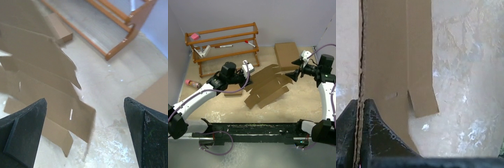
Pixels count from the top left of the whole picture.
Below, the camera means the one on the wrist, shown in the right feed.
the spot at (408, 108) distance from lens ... 0.359 m.
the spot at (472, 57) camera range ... 0.407 m.
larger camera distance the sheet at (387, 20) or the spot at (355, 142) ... The sheet at (387, 20).
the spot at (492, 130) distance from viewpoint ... 0.393 m.
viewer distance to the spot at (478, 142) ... 0.384 m.
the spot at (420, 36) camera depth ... 0.358 m.
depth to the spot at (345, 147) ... 0.080 m.
